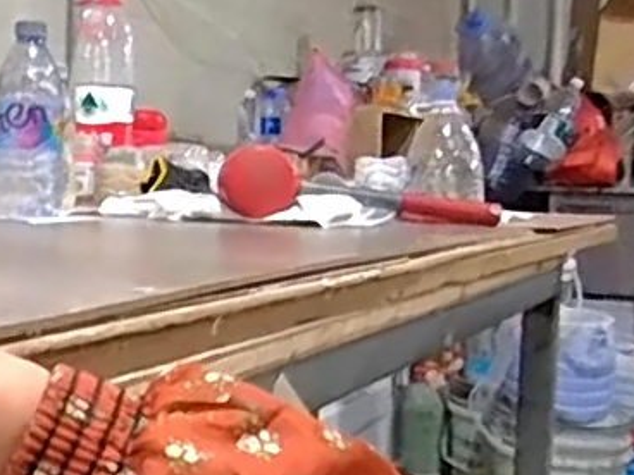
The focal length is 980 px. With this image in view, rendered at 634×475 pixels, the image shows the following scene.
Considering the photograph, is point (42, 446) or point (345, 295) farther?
point (345, 295)

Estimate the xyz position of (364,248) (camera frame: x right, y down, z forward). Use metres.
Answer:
(0.041, 0.010, 0.870)

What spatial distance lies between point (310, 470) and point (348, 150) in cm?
232.9

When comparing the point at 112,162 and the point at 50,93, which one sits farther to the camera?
the point at 112,162

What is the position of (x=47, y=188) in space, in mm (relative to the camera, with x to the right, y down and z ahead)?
(-262, -48, 934)

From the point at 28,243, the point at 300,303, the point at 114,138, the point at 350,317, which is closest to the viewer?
the point at 300,303

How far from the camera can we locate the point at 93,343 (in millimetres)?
378

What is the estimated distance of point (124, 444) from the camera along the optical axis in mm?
238

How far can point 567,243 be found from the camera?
3.792 ft

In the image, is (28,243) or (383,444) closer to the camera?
(28,243)

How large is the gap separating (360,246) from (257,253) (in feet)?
0.328

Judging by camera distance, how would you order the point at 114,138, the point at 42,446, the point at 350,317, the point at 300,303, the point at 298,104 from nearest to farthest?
the point at 42,446
the point at 300,303
the point at 350,317
the point at 114,138
the point at 298,104

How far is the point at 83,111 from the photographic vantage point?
4.395 feet

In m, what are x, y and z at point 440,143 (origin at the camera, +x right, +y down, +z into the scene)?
(0.160, -0.123, 1.293)

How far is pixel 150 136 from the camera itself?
58.61 inches

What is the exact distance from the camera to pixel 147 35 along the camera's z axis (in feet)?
8.134

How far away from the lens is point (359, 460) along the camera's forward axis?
10.69 inches

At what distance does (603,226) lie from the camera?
136.7 centimetres

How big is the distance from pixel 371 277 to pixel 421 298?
105mm

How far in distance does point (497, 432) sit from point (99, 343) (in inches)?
74.17

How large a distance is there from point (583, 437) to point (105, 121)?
1.272m

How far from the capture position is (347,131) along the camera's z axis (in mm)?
2490

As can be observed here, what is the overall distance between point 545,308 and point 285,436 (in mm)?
984
